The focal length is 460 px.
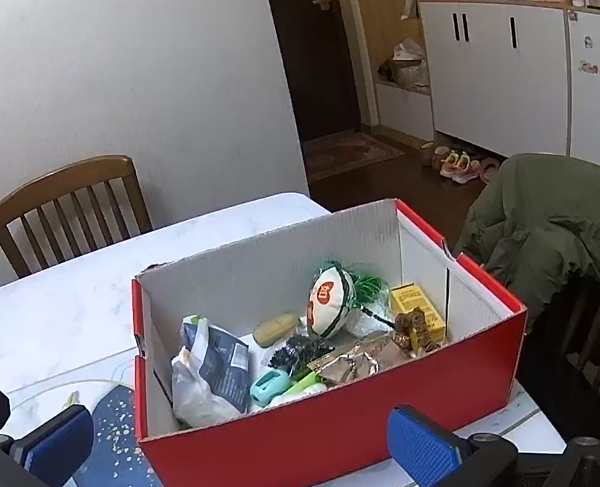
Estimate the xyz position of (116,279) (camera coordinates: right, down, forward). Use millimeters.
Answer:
(-266, 49, 640)

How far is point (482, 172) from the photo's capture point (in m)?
2.39

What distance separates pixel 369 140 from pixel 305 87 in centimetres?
56.5

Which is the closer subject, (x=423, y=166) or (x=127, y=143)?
(x=127, y=143)

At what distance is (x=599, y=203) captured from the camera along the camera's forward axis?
62.2 cm

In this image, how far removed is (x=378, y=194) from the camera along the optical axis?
2.44 meters

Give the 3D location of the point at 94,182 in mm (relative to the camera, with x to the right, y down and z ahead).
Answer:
(-558, -180, 1190)

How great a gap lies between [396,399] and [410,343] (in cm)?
13.4

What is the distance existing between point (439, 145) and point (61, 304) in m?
2.44

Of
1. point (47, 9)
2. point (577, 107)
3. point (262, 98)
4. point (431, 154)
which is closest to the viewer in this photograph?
point (47, 9)

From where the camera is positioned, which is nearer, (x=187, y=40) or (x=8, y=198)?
(x=8, y=198)

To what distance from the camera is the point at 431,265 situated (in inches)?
16.90

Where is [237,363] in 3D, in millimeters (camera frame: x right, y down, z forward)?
(-57, 110, 416)

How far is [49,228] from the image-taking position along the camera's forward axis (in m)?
1.20

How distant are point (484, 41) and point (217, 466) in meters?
2.30

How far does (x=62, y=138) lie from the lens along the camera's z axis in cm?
120.8

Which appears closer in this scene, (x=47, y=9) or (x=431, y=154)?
(x=47, y=9)

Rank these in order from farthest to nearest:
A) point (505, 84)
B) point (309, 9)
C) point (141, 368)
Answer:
point (309, 9)
point (505, 84)
point (141, 368)

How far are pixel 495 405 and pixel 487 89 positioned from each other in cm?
216.0

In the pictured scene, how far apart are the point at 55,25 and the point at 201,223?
0.84 meters

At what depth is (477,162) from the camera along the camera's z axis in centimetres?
238.7

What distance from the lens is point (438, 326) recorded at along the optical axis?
0.41 m

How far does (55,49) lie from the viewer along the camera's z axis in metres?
1.10
